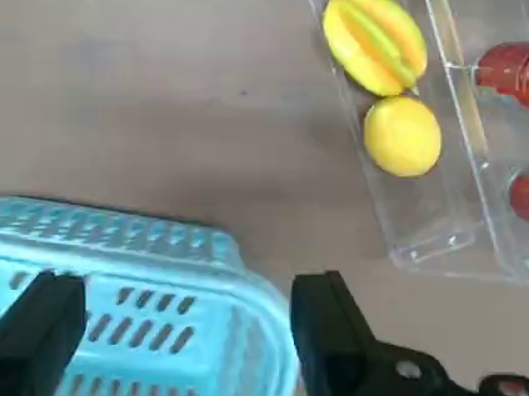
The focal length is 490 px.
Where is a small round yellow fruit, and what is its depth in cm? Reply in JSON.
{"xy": [403, 135], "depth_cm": 41.6}
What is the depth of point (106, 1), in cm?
45.6
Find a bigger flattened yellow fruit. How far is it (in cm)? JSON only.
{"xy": [375, 40], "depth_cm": 40.2}
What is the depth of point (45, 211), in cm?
43.4
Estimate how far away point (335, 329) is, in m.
0.105
